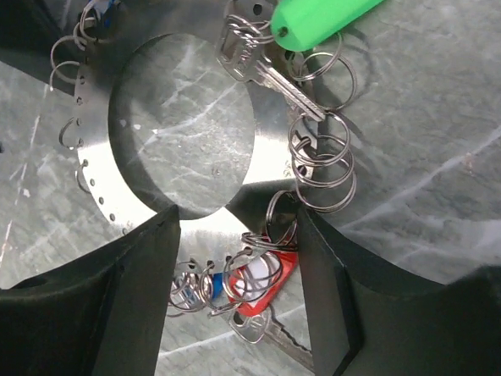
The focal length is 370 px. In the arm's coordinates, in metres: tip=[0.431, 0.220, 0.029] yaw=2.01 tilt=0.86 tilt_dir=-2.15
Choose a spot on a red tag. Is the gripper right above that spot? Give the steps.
Red tag: at (252, 308)
Going straight down, the gripper lands at: (253, 210)
Offset right in the picture ≈ -0.003 m
Offset up in the picture ≈ -0.048 m
Picture right, in the arm's axes = (cos(yaw), sin(yaw)) = (cos(2.01), sin(2.01)) = (-0.425, 0.905)
Picture up, in the arm's axes = (-sin(yaw), cos(yaw)) = (-0.905, -0.425)
Move = offset right × picture right + offset up × picture up = -0.003 × (-0.425, 0.905) + (-0.048) × (-0.905, -0.425) = (0.045, 0.018) m
Goal = tip + move = (0.431, 0.220) + (0.045, 0.018) = (0.476, 0.238) m
Length of the move = √(0.045² + 0.018²) = 0.048 m
Lined up (within 0.02 m)? 0.048 ≥ 0.02, so no
